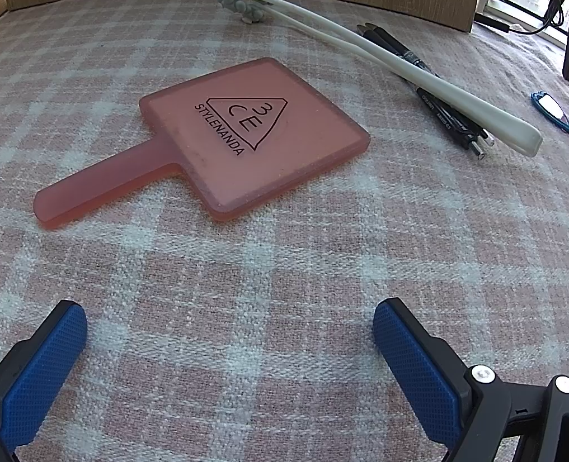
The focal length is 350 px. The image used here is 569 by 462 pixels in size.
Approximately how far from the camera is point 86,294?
11.0 cm

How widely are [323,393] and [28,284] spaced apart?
0.117 meters

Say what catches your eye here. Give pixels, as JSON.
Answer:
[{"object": "pink hand mirror", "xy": [235, 136]}]

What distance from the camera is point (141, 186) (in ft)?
0.453

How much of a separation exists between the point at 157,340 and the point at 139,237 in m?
0.041

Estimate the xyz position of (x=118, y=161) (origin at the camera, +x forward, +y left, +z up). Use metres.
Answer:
(0.137, 0.073, 0.031)

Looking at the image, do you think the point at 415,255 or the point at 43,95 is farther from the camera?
the point at 43,95

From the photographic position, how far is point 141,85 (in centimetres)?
17.7

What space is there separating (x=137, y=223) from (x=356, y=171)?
0.327 ft

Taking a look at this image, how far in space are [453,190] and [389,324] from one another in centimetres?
9.0

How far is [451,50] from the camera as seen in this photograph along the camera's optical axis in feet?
0.847

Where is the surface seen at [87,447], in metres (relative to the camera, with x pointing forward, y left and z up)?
(0.081, 0.059, -0.073)

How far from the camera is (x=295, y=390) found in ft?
0.340

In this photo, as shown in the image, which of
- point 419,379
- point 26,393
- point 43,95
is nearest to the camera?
point 26,393

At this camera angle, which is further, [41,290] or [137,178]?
[137,178]

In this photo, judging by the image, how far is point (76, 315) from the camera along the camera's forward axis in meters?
0.094

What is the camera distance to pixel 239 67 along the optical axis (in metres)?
0.186

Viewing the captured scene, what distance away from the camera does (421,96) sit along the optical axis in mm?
193
